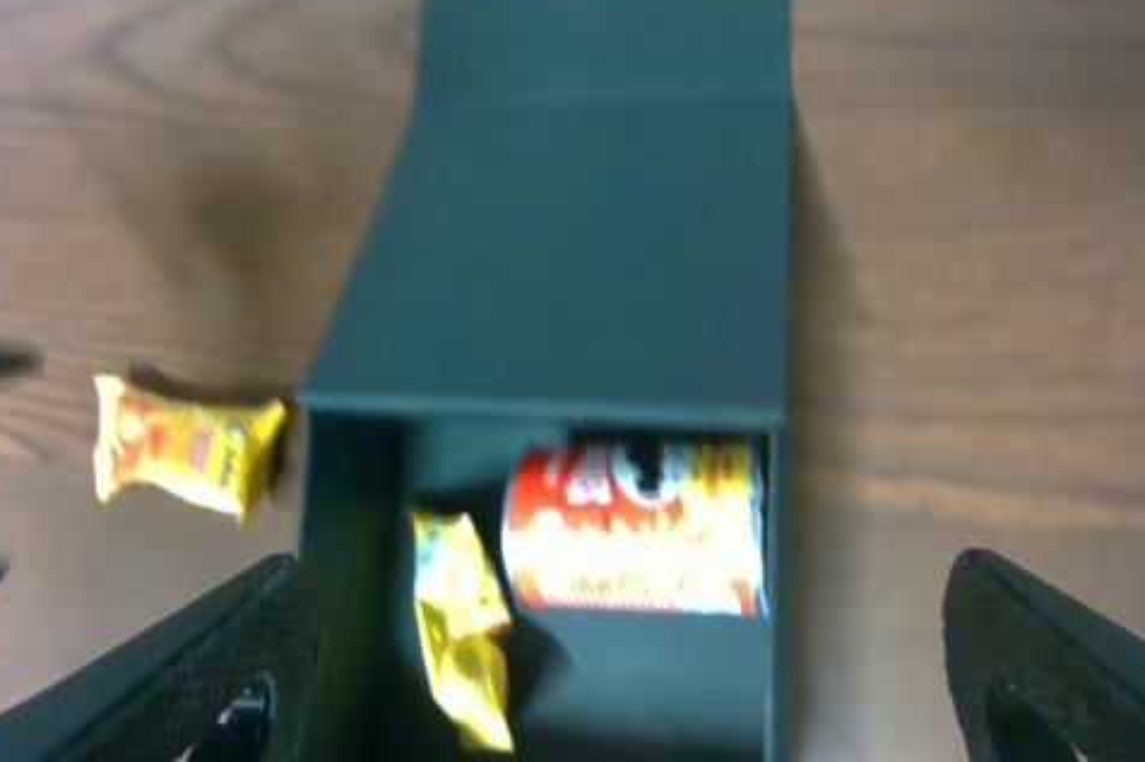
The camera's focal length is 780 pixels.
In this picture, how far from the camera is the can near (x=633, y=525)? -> 29.9 centimetres
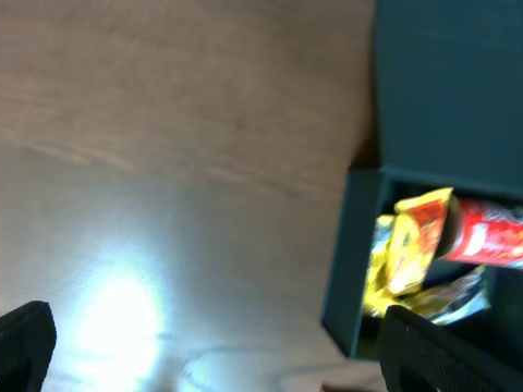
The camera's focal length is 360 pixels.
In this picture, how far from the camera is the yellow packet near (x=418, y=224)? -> 35.6 centimetres
